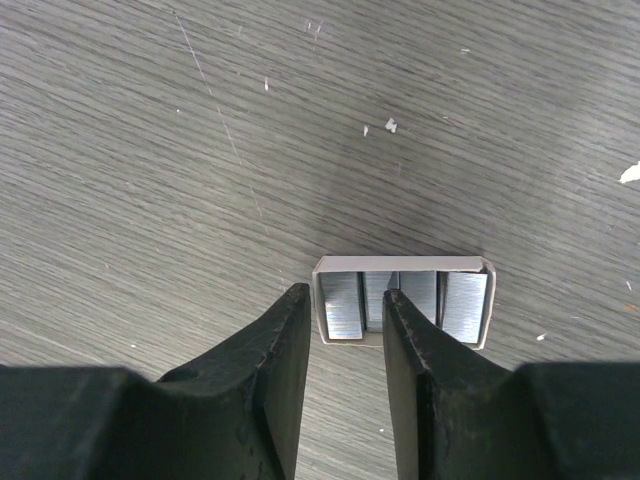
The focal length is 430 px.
Tell me the distance between the camera and point <119, 71>. [centimeters] No need to be exact. Just the number. 15
Give me the range from the camera to point <102, 132>. [centimeters] No need to be exact. Just the number. 16
please estimate depth for point <315, 297>
[centimeters] No need to be exact. Just the number. 15
Could you estimate how far point <439, 254> is from the camera, in centimeters? No need to be exact. Just the number. 15
Work out how far point <468, 240> is from the camera's viewpoint. [centimeters] No need to be exact. Just the number. 14
What's the distance to point <274, 384> from the camera position, in centimeters? No need to be exact. Just the number. 8
Work out how far point <585, 279> is from the camera's viewpoint. [centimeters] No need to be exact. Just the number. 14
